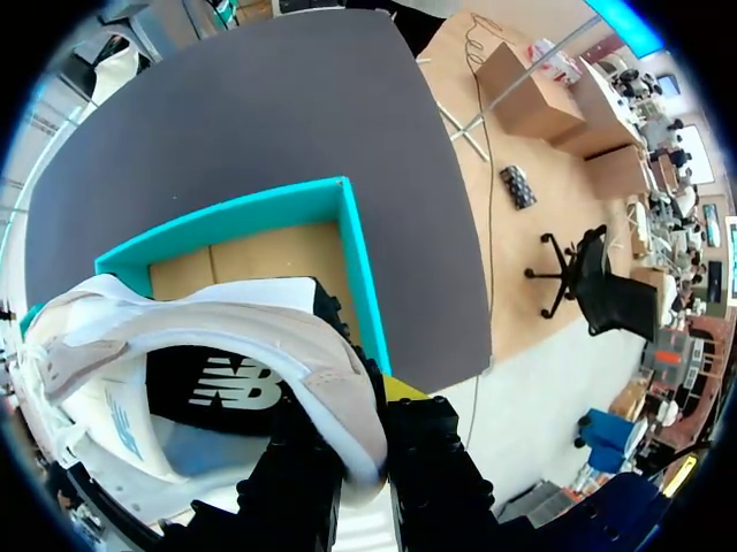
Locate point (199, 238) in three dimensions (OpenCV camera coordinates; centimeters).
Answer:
(-23.1, -6.0, 27.8)

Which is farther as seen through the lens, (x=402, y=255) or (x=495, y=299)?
(x=495, y=299)

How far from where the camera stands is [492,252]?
4.111 ft

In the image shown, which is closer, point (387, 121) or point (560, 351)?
point (387, 121)

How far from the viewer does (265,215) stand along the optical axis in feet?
0.890

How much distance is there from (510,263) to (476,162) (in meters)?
0.642

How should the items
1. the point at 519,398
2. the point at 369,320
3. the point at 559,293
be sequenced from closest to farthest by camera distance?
1. the point at 369,320
2. the point at 559,293
3. the point at 519,398

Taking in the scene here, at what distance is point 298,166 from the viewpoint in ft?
1.153

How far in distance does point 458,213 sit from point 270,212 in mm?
309

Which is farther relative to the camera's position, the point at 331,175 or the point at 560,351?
the point at 560,351

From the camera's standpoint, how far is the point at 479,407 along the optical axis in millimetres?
1303

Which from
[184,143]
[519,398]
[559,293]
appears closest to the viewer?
[184,143]

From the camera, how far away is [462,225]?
39.8cm

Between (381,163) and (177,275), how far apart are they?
1.283ft

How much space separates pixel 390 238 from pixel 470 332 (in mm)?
222

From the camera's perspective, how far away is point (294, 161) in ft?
1.148

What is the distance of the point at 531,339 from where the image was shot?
1340mm

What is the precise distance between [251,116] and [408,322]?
0.464 m

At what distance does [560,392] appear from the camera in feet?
4.728

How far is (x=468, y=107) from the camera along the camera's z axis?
120.9 centimetres

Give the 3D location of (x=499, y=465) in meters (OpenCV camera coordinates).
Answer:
(1.103, 1.525, 1.363)

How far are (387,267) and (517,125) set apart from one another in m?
1.630

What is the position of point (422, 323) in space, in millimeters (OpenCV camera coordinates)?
(92, 69, 392)
